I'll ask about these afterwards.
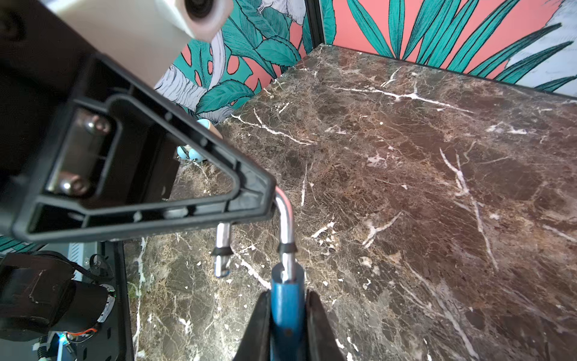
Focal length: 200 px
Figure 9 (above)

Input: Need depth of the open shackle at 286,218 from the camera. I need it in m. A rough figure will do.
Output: 0.08
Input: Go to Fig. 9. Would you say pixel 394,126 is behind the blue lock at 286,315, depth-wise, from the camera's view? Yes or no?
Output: yes
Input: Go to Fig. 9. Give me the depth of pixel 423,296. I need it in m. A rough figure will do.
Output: 0.23
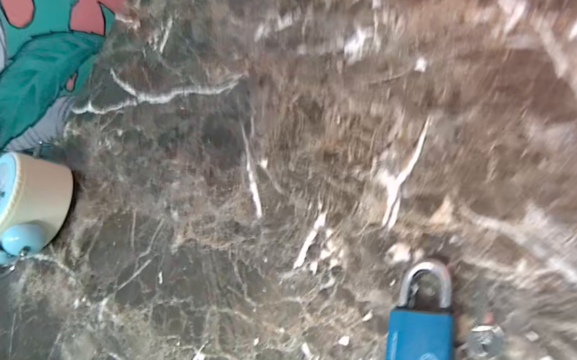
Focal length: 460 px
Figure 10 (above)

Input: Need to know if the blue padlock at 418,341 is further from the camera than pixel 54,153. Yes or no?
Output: no
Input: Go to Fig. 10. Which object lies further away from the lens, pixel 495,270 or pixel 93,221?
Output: pixel 93,221
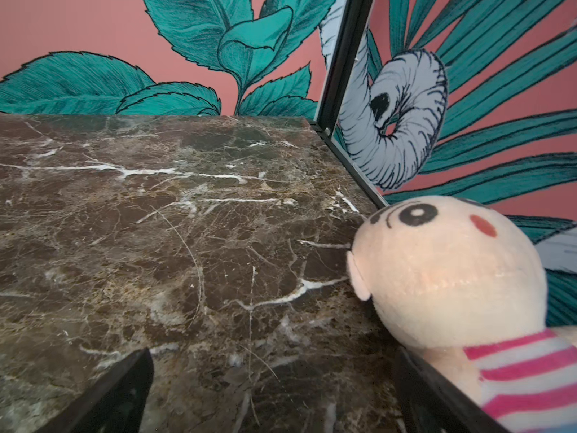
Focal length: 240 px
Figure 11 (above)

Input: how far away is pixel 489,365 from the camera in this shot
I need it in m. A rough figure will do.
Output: 0.12
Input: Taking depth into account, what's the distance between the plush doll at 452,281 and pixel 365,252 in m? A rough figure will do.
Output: 0.05
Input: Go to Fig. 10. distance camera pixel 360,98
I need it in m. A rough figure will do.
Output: 0.33
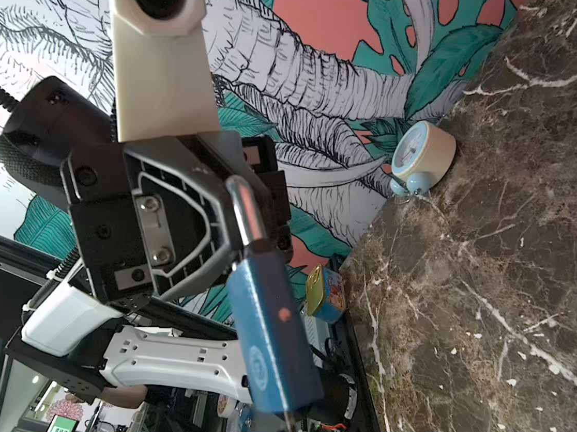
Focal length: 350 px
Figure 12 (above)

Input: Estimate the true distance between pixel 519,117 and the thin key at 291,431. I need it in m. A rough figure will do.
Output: 0.46
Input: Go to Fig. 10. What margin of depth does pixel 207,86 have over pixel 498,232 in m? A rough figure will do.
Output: 0.23
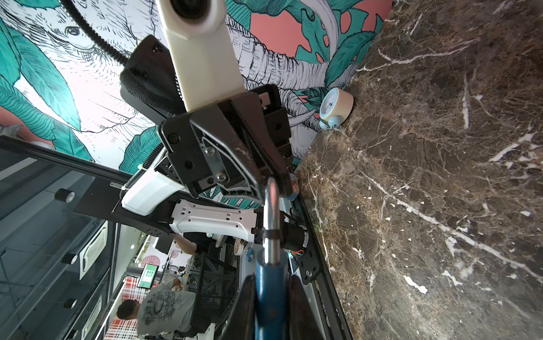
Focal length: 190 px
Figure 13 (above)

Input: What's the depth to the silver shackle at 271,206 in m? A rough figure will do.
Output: 0.08
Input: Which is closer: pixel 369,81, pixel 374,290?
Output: pixel 374,290
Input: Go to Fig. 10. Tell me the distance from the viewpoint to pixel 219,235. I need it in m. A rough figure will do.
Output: 0.38
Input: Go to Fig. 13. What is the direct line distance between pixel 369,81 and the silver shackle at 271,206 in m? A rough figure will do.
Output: 0.52
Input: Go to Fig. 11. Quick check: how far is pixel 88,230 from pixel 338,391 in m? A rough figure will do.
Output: 0.24
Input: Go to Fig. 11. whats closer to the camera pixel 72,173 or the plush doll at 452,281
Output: plush doll at 452,281
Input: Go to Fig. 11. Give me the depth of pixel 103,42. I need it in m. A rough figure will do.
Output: 0.33
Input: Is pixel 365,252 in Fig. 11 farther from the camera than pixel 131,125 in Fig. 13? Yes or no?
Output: no
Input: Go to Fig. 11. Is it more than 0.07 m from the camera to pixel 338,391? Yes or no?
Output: yes
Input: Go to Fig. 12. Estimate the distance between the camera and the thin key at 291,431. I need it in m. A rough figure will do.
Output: 0.08
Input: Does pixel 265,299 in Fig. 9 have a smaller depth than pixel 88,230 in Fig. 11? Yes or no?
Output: yes
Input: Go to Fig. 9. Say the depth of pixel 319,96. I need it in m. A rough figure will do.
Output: 0.48
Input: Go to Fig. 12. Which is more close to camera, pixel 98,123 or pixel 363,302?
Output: pixel 98,123
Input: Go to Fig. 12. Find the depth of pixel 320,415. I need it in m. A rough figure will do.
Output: 0.43
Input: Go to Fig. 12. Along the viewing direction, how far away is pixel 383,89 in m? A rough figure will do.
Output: 0.61
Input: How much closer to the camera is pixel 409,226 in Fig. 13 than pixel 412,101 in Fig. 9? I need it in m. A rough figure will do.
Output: 0.10
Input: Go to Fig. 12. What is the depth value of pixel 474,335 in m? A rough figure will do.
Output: 0.33
